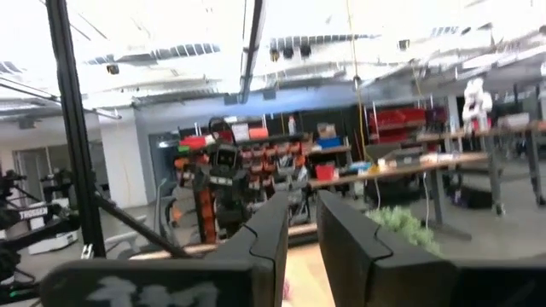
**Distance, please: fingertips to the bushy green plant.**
roughly 0.427m

